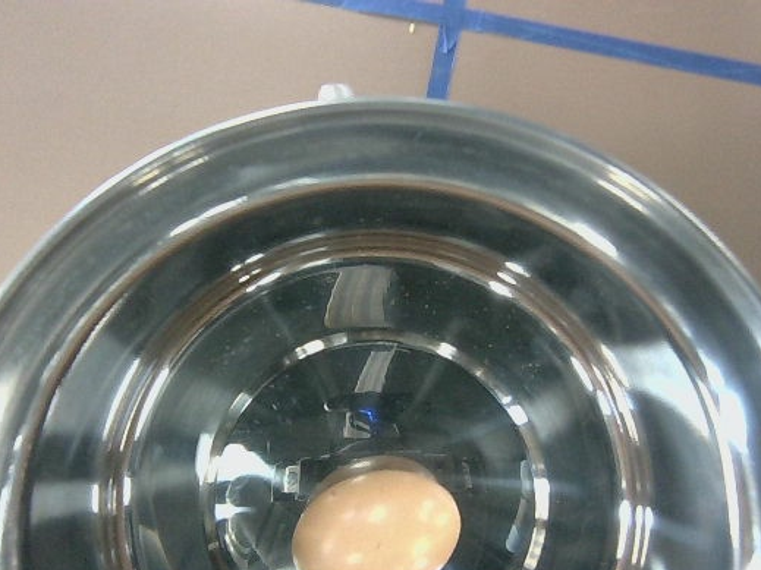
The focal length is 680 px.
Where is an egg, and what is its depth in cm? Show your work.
Location: (374, 529)
Edges: (294, 564), (458, 509)
Size in the image = sqrt((458 - 294)^2 + (564 - 509)^2) = 173 px
Actual size: about 6.1 cm
Depth = focal length * actual size / size in the image = 680 * 6.1 / 173 = 24.0 cm
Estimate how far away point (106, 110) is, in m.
0.313
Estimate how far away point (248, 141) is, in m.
0.183
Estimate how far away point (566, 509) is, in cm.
26.2
